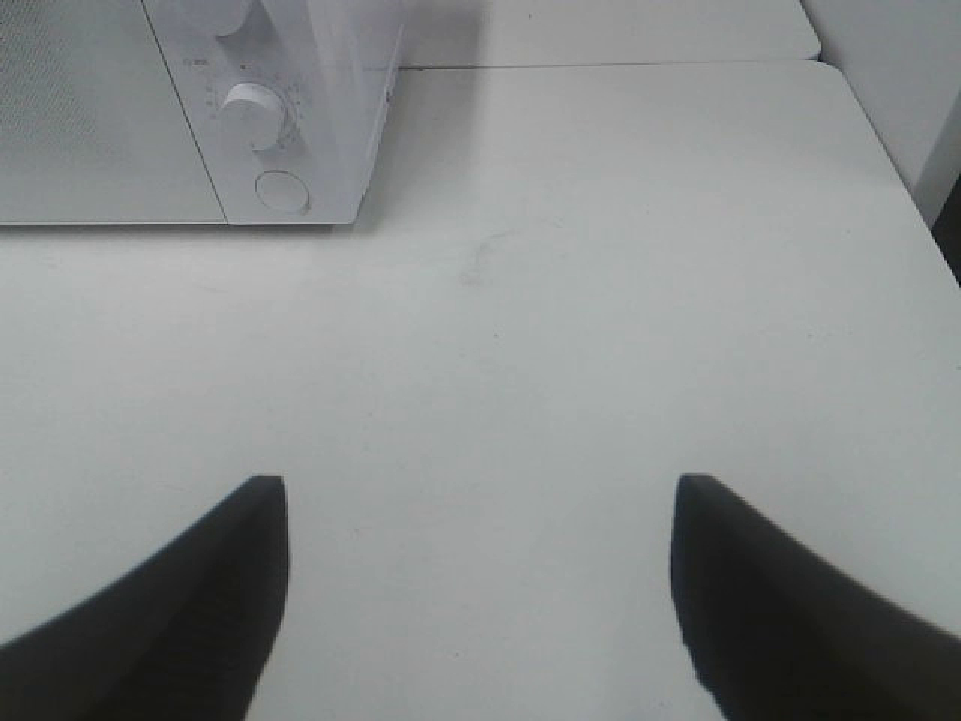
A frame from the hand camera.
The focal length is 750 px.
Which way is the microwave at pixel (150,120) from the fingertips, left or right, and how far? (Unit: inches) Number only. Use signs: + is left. 7.9
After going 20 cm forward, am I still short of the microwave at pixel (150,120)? yes
